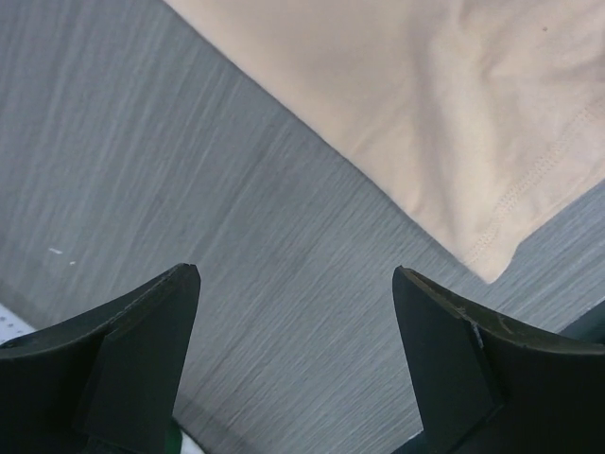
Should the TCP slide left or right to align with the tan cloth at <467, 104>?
right

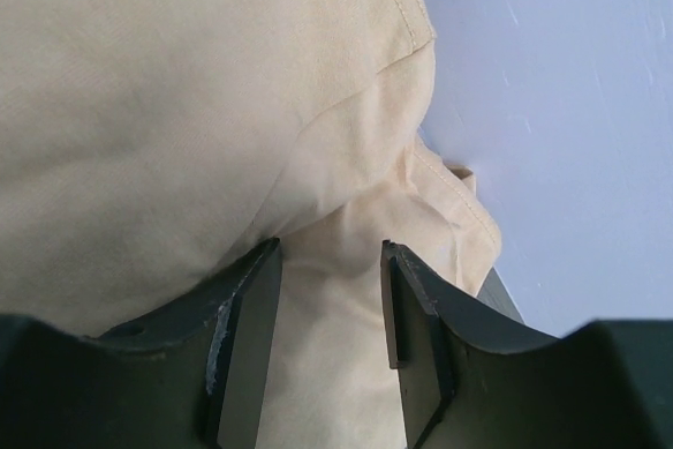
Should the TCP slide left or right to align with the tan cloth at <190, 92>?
left

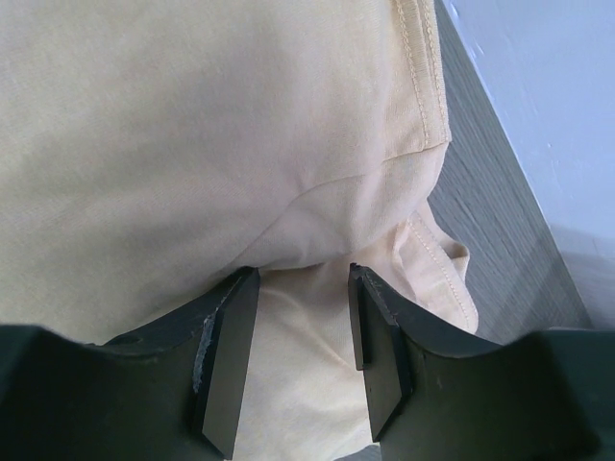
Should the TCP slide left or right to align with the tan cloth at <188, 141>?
left

